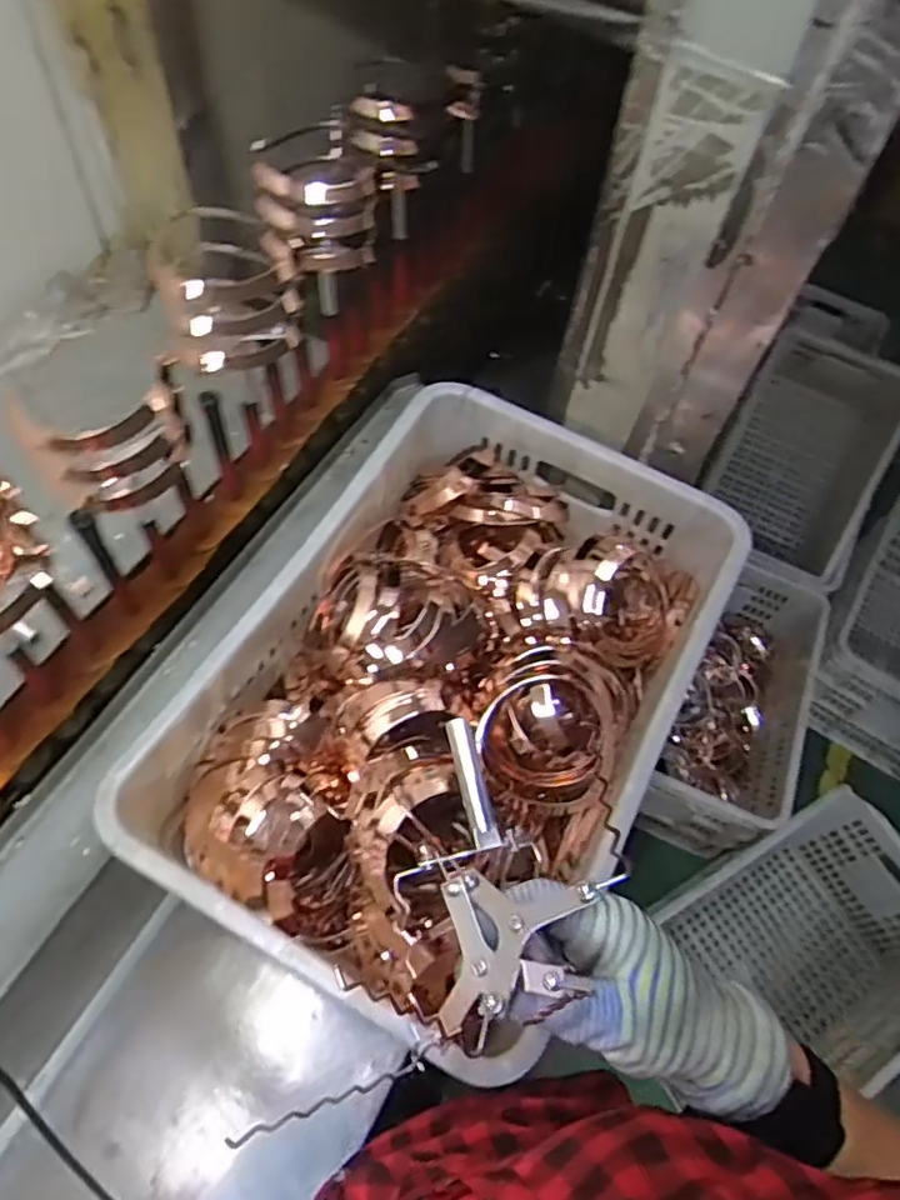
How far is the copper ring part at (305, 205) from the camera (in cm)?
71.6
